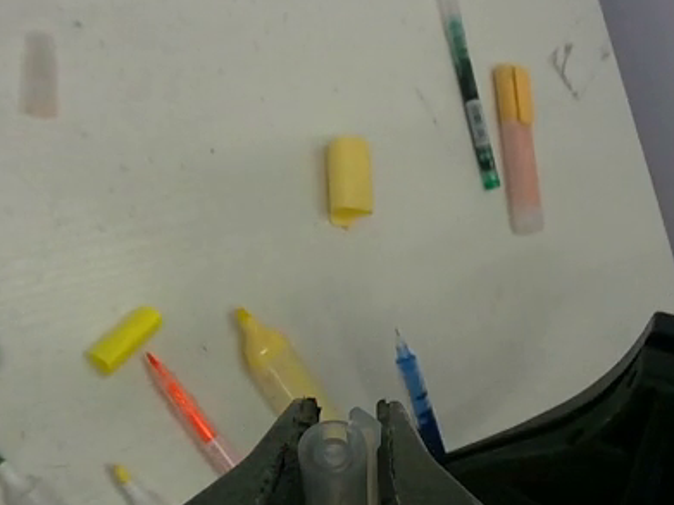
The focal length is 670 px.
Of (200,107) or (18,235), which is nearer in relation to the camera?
(18,235)

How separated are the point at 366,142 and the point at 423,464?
0.925 ft

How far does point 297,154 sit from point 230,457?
15.5 centimetres

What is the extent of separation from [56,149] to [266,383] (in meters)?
0.13

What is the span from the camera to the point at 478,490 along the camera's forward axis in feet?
0.89

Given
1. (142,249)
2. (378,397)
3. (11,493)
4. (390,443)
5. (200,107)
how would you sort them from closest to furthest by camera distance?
(390,443), (11,493), (142,249), (200,107), (378,397)

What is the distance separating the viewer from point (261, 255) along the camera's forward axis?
329 millimetres

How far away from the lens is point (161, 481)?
0.911ft

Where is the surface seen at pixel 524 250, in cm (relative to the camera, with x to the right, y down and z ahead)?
(12.9, -0.1, 45.4)

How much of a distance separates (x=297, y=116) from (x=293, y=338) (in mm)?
116

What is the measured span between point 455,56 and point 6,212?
0.968 feet

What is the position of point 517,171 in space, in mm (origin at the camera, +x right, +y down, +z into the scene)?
(123, -55, 452)

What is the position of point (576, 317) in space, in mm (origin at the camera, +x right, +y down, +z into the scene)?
(175, 48, 477)

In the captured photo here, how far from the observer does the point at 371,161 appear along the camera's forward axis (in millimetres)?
385

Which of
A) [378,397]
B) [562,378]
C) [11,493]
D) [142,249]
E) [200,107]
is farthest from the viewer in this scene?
[562,378]

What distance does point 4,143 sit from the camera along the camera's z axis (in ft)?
0.89

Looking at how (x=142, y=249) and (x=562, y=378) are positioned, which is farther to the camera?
(x=562, y=378)

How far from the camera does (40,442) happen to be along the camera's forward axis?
255mm

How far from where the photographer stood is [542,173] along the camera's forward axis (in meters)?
0.48

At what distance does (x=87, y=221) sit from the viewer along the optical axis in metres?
0.28

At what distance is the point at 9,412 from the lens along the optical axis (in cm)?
25.2

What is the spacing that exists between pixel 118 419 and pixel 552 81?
1.325 feet

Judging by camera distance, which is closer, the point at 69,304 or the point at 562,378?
the point at 69,304
